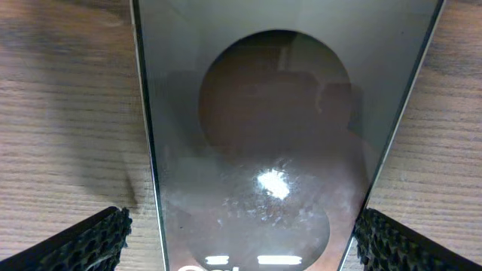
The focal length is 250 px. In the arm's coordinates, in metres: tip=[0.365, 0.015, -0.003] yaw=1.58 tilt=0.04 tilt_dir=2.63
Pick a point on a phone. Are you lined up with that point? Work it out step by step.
Phone: pixel (279, 135)
Where the gripper would land: (240, 211)
Gap right in the image ≈ 0.014 m
Gap up in the image ≈ 0.035 m
Image right, in the arm's axes = (cos(yaw), sin(yaw)) = (cos(1.58), sin(1.58)) = (-0.009, 1.000)
Image up, in the arm's axes = (-sin(yaw), cos(yaw)) = (-1.000, -0.009)
Move = gap right × image right + gap up × image up = 0.014 × (-0.009, 1.000) + 0.035 × (-1.000, -0.009) = (-0.035, 0.014) m
Target = tip + move = (0.365, 0.015) + (-0.035, 0.014) = (0.330, 0.029) m
Distance to move = √((-0.035)² + 0.014²) = 0.038 m
Lined up (within 0.02 m)? 0.038 ≥ 0.02, so no
